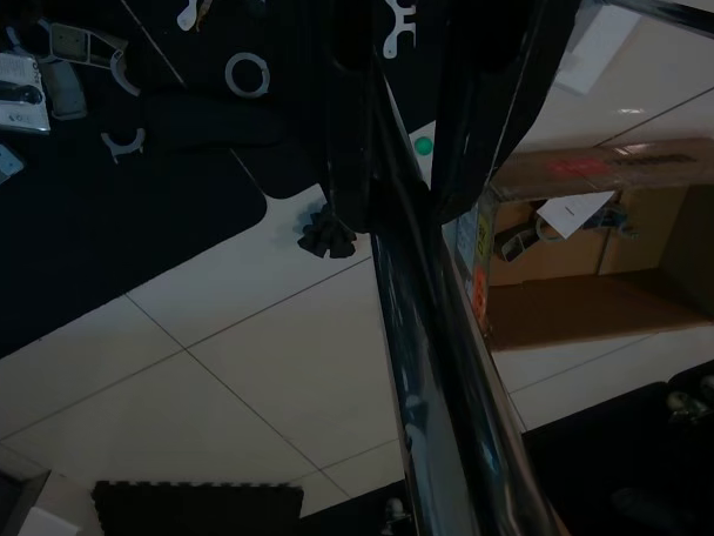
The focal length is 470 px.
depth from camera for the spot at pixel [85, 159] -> Around 67.8 centimetres.
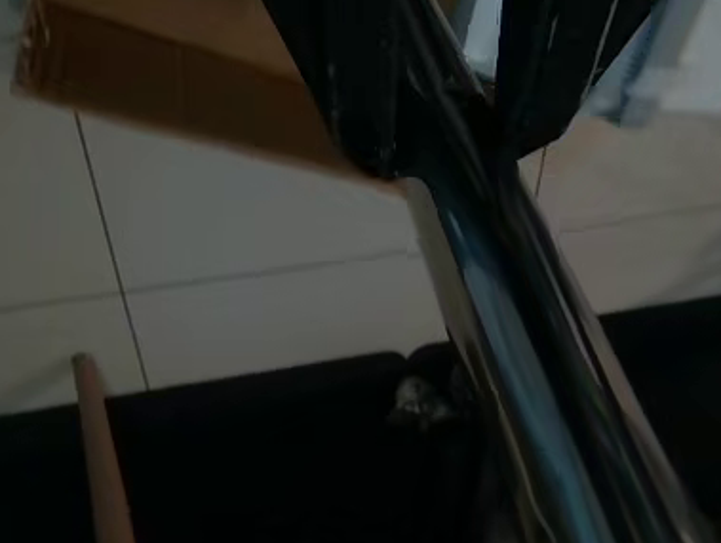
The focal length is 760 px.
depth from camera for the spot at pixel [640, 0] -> Around 7.8 centimetres.
